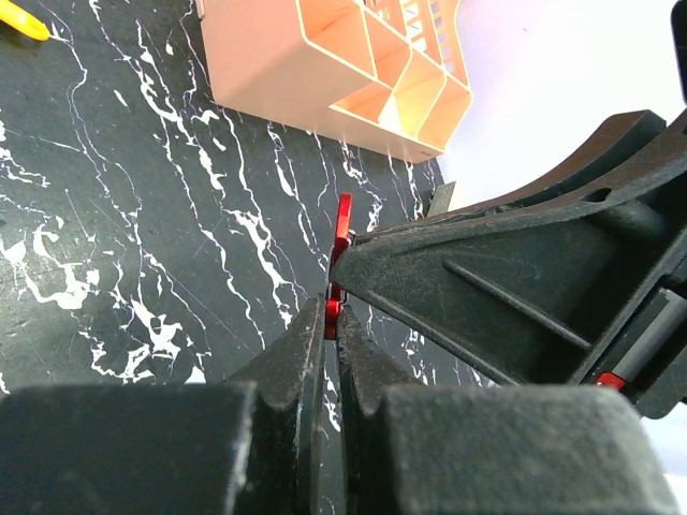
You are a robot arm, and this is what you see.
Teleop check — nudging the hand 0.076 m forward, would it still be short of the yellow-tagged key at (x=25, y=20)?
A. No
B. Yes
B
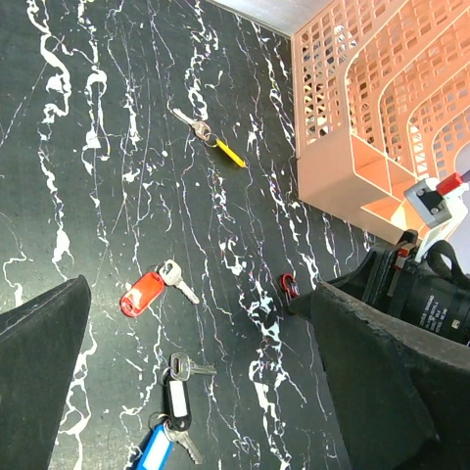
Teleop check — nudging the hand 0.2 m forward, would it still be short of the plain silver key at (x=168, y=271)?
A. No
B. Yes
A
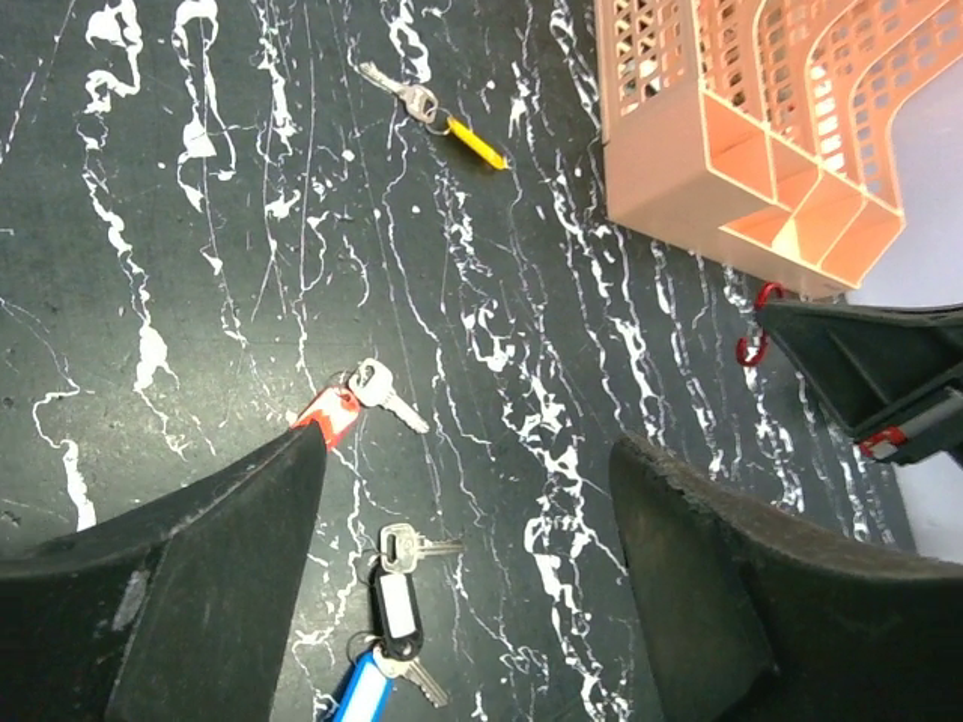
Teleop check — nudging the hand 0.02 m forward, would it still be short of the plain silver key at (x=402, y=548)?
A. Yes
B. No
A
